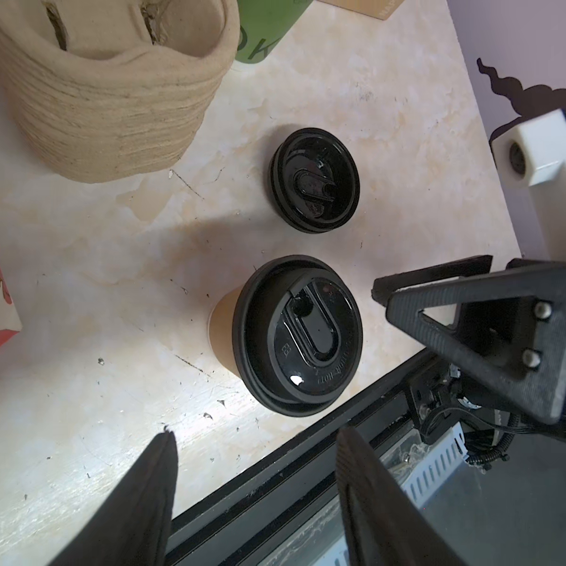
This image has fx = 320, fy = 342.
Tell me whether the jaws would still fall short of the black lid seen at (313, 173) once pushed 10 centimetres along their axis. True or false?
true
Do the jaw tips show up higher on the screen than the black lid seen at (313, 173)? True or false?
False.
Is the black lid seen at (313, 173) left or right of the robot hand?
Horizontally, the black lid seen at (313, 173) is offset from the gripper to the right.
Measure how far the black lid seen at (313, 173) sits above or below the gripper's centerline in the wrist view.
According to the wrist camera, the black lid seen at (313, 173) sits relative to the claw's center line at 2.8 centimetres up.
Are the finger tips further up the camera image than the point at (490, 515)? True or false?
True.
